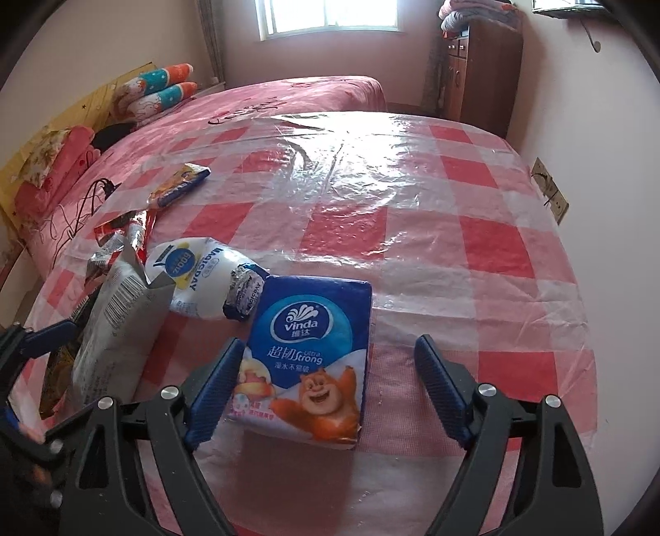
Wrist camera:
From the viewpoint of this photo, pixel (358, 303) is 10.7 cm away.
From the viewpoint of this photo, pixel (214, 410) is 7.4 cm away.
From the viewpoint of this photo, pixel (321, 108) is 72.6 cm away.
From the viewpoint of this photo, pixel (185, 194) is 24.4 cm away.
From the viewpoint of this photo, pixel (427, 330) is 12.7 cm away.
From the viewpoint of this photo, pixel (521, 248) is 15.6 cm away.
